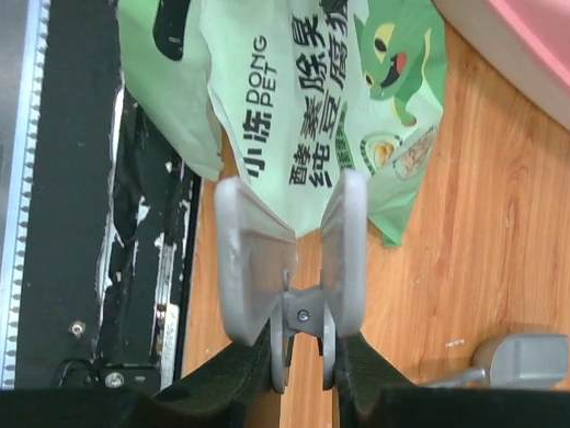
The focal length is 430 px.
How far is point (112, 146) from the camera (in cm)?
33.6
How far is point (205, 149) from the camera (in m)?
0.305
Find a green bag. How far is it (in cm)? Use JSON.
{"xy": [320, 93], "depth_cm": 24.1}
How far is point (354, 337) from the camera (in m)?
0.110
